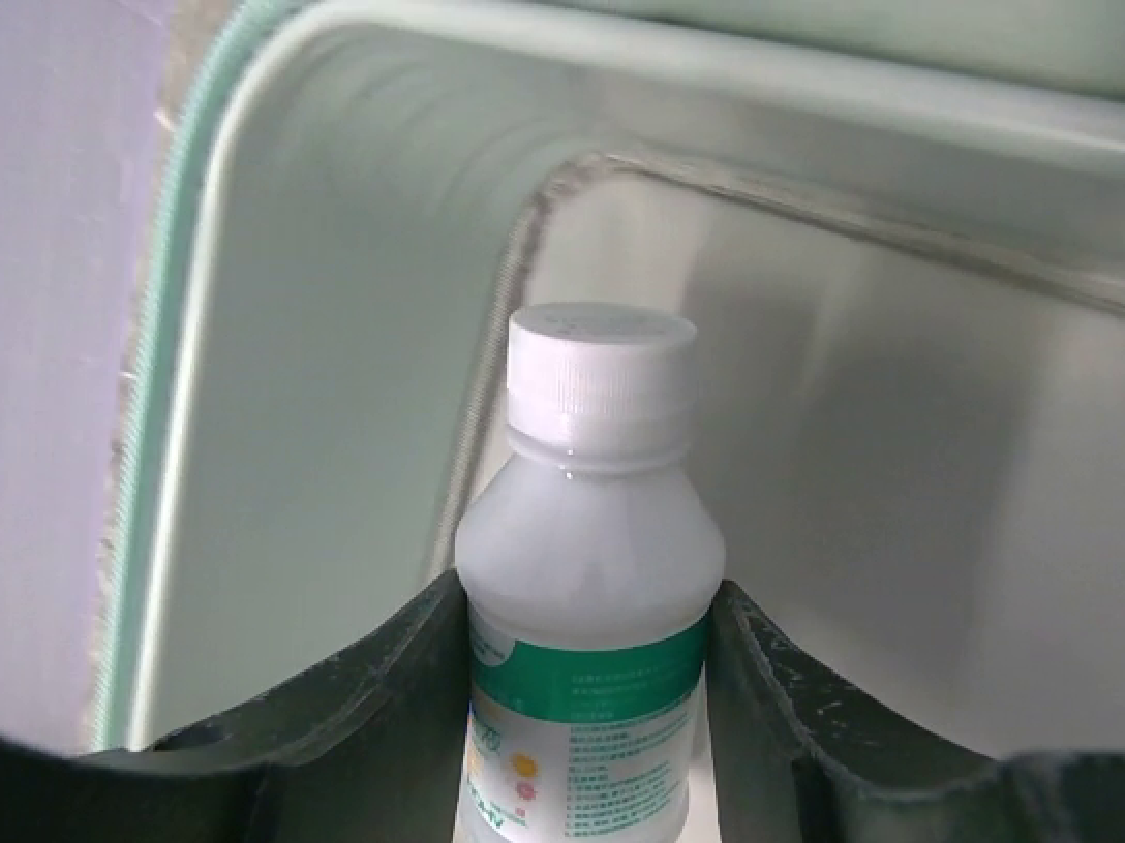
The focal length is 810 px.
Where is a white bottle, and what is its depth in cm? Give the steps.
Pixel: (588, 552)
Endpoints: (468, 597), (712, 597)
Apparent size = 712 − 468 = 244 px
Actual size ≈ 3.8 cm
Depth = focal length × actual size / apparent size = 810 × 3.8 / 244 = 12.6 cm
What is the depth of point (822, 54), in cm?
7.4
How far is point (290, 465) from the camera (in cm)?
15.4
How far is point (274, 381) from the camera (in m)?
0.14
